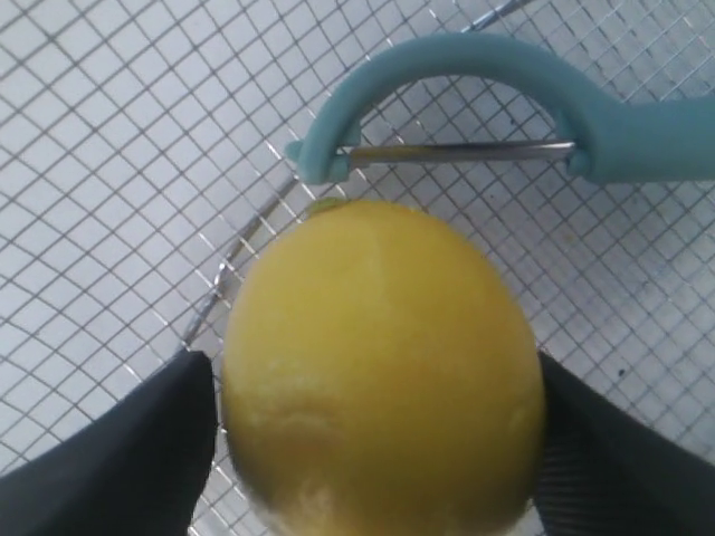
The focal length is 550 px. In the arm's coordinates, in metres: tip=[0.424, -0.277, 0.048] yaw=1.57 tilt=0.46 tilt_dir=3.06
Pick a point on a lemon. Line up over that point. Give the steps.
Lemon: at (380, 370)
Going straight down, the gripper lands at: (363, 389)
Gap right in the picture ≈ 0.001 m
Gap up in the picture ≈ 0.008 m
Picture right, in the arm's axes = (cos(yaw), sin(yaw)) = (cos(1.57), sin(1.57)) = (0.001, 1.000)
Picture up, in the arm's axes = (-sin(yaw), cos(yaw)) = (-1.000, 0.001)
Move = gap right × picture right + gap up × picture up = 0.001 × (0.001, 1.000) + 0.008 × (-1.000, 0.001) = (-0.008, 0.001) m
Goal = tip + move = (0.424, -0.277) + (-0.008, 0.001) = (0.416, -0.276) m
Distance to move = √((-0.008)² + 0.001²) = 0.008 m
Lined up before the move (within 0.02 m)? 0.008 < 0.02, so yes
